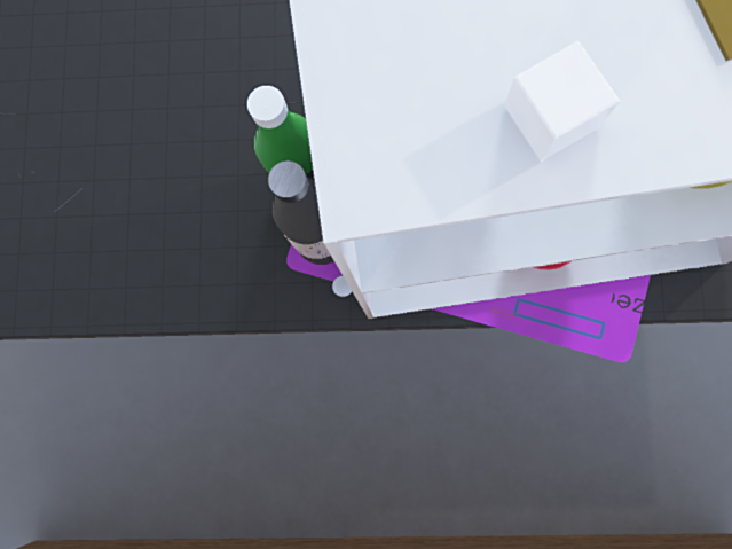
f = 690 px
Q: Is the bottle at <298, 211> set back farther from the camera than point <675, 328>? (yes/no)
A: No
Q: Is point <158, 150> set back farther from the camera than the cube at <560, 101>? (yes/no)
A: Yes
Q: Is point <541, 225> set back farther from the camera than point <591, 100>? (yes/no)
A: Yes
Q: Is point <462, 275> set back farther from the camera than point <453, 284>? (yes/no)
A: No
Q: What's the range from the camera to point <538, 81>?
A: 32.4 cm
